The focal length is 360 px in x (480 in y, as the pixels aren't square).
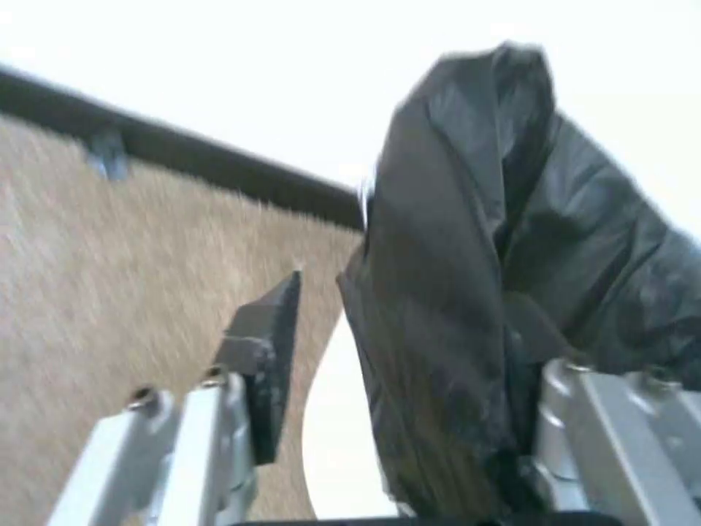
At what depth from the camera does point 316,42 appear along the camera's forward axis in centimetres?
34.9

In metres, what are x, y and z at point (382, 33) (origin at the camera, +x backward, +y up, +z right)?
(-0.344, 0.170, 0.033)

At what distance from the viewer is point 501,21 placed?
32.7 cm

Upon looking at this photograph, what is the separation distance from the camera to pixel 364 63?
358 mm

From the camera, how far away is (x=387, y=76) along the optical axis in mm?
362

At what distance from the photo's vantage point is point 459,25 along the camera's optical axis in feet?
1.091

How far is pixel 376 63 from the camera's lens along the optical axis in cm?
35.8

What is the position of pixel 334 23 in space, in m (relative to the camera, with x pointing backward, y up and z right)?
(-0.344, 0.177, -0.015)

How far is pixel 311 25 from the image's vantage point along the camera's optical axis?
1.125ft

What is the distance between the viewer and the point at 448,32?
336mm

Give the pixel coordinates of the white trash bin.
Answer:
(340, 438)

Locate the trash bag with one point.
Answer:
[467, 291]
